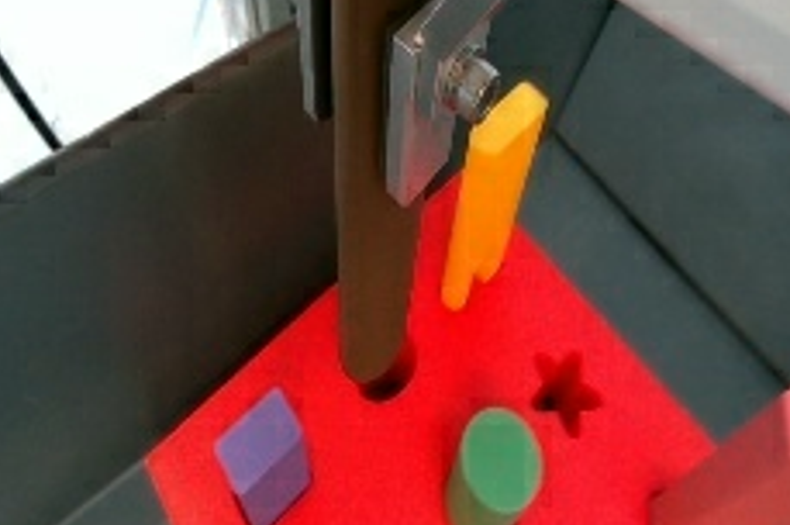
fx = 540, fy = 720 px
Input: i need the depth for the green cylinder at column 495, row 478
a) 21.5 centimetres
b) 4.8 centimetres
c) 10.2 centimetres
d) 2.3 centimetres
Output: a
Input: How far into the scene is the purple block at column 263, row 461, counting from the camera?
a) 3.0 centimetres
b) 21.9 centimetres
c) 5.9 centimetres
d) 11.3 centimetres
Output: b
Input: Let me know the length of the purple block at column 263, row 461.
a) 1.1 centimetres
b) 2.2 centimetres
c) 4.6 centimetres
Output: c
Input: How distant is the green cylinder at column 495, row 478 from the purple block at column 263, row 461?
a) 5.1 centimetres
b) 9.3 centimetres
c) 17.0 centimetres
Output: b
